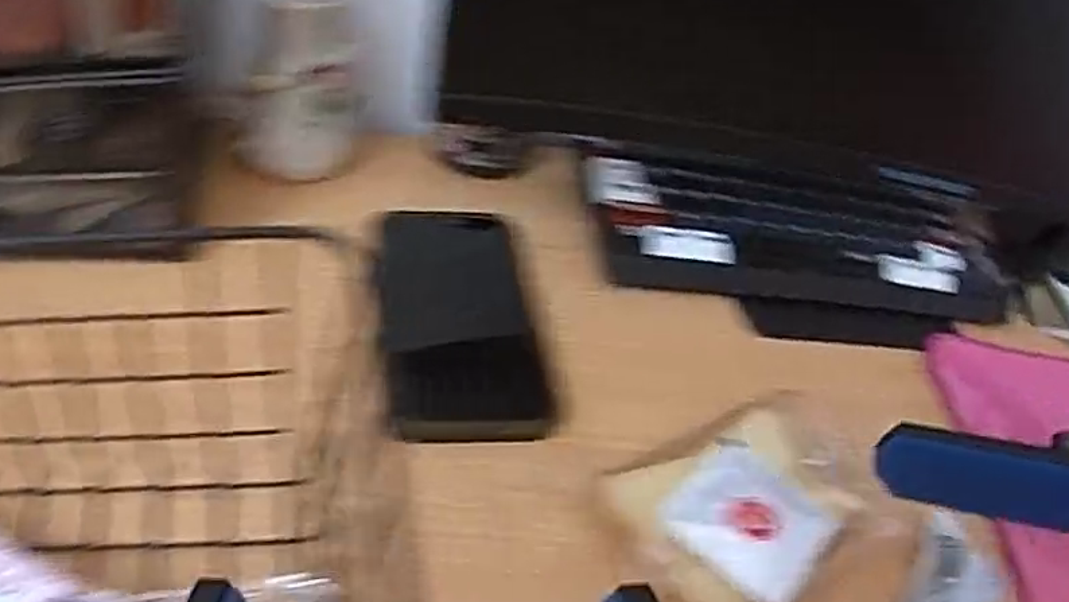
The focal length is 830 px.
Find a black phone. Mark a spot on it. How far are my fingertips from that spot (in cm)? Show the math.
Where the fingertips would meet: pixel (415, 597), depth ~ 13.1 cm
Black phone: pixel (461, 345), depth ~ 39.3 cm
Ahead = object depth - fingertip depth = 39.3 - 13.1 = 26.2 cm
Right of the fingertips ~ 2.1 cm
Down from the fingertips ~ -5.2 cm
Total distance = sqrt(ahead**2 + right**2 + down**2) = sqrt(26.2**2 + 2.1**2 + (-5.2)**2) = 26.8 cm
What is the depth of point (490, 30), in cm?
33.0
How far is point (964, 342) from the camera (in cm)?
44.9
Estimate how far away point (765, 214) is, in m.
0.468
